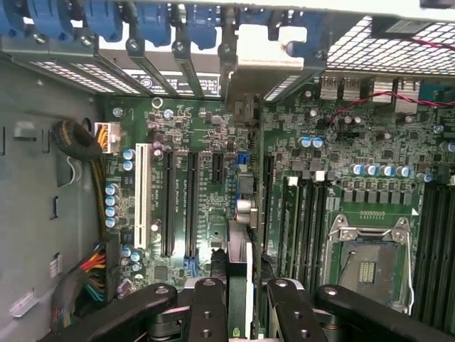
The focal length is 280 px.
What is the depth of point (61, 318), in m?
0.175
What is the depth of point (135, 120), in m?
0.232
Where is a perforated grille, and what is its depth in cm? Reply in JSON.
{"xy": [356, 51], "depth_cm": 15.7}
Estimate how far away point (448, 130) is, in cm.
23.7
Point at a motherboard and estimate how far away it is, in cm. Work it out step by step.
Location: (340, 181)
Edge pixels: (107, 181), (423, 207)
Apparent span = sqrt((423 - 107)**2 + (207 - 181)**2) = 317 px
Real span ~ 27.5 cm
Distance = focal length * real span / apparent span = 280 * 27.5 / 317 = 24.3 cm
